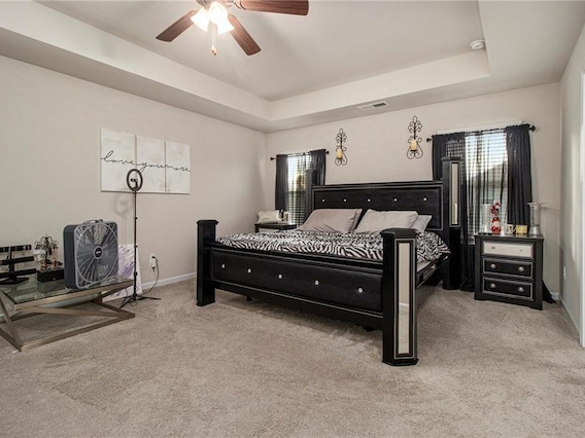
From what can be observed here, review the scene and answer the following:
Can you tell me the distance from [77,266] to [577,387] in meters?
3.71

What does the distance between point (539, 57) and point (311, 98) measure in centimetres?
275

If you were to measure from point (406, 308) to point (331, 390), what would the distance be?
740 millimetres

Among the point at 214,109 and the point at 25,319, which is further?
the point at 214,109

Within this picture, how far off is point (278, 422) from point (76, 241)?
2304mm

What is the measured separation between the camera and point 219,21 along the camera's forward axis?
2351mm

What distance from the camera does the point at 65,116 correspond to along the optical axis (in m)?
3.45

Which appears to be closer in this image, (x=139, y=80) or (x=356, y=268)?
(x=356, y=268)

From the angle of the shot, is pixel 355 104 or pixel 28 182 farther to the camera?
pixel 355 104

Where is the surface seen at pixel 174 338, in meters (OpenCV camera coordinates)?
(-0.97, 0.99, 2.64)

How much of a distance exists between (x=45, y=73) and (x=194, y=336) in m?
3.08

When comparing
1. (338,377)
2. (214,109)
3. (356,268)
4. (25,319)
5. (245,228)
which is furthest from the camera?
(245,228)

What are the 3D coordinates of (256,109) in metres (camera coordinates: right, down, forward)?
(-0.55, -1.71, 5.00)

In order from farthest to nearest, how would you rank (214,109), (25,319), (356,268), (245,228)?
(245,228)
(214,109)
(25,319)
(356,268)

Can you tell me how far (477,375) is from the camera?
2.02m

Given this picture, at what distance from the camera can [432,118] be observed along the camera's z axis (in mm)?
4454

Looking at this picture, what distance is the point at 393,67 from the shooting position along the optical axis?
3.99 meters

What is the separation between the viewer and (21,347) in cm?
242

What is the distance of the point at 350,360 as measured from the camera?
2245 millimetres

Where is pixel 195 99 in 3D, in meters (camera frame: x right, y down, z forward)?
(-1.28, -1.58, 4.21)

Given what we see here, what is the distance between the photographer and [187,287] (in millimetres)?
4283

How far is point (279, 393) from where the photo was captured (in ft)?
6.11

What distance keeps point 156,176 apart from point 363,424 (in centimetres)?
383
